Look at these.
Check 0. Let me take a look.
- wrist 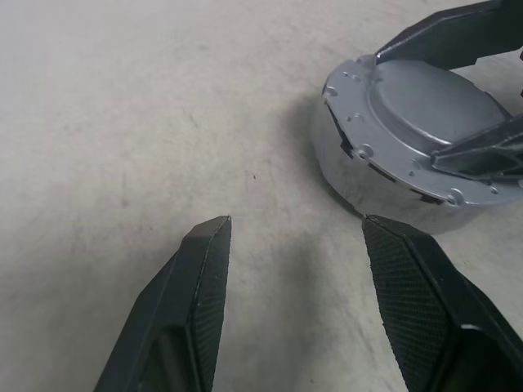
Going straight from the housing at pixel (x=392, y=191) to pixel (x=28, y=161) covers 6.0 in.
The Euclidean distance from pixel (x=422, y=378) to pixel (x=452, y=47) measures 5.8 in.
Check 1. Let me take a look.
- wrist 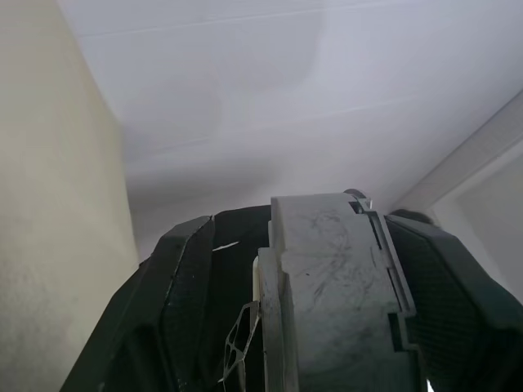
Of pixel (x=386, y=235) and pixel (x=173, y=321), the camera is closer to pixel (x=173, y=321).
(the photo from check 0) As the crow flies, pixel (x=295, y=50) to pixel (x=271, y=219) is 5.0 in.
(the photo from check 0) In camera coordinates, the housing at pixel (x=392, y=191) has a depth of 4.6 in.
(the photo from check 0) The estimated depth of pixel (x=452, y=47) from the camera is 5.9 in.
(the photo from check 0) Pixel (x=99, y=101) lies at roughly 6.3 in from the camera.
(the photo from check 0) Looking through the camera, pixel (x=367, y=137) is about 4.8 in away.
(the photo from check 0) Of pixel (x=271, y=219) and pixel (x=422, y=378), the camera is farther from pixel (x=271, y=219).
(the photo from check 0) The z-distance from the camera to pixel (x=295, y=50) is 8.1 in.
